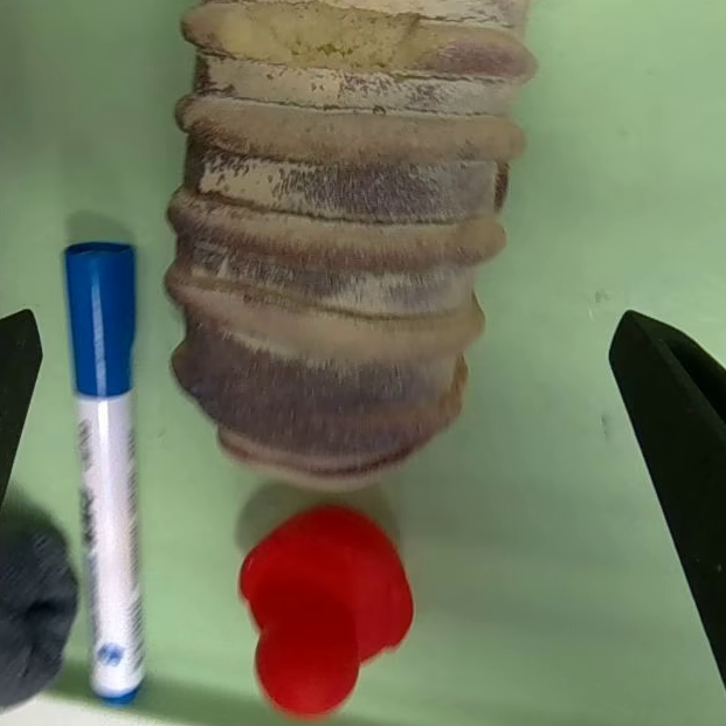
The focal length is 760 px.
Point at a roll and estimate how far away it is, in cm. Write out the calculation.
Location: (338, 216)
Opposite edges: (172, 196), (500, 223)
Apparent span = √((500 − 172)² + (223 − 196)²) = 329 px
Real span ≈ 6.6 cm
Depth = focal length × real span ÷ apparent span = 760 × 6.6 ÷ 329 = 15.2 cm
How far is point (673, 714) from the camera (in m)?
0.211
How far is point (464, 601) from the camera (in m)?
0.214
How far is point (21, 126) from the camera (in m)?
0.199
